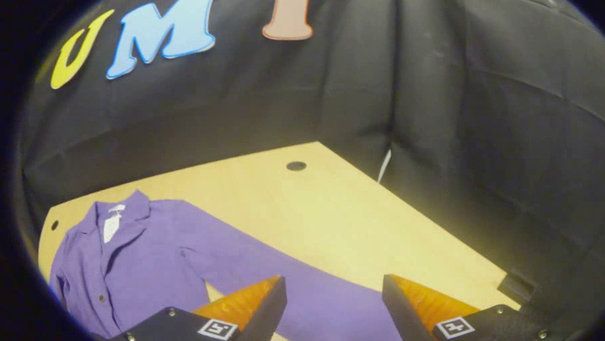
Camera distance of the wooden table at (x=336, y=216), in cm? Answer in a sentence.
Along the camera's viewing axis, the wooden table at (x=336, y=216) is 38.6 centimeters out.
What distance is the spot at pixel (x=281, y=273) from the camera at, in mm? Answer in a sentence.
The estimated depth of the spot at pixel (x=281, y=273) from the camera is 274 millimeters.
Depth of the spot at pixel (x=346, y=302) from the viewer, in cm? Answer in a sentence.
The spot at pixel (x=346, y=302) is at a depth of 22.4 centimeters.
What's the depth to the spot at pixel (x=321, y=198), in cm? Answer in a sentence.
The distance between the lens and the spot at pixel (x=321, y=198) is 43.9 centimeters.
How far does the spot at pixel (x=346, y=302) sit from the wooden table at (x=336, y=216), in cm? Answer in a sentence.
A string stretched from the wooden table at (x=336, y=216) to the spot at pixel (x=346, y=302) would measure 18.9 centimeters.
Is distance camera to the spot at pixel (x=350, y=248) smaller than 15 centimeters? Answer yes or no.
No.
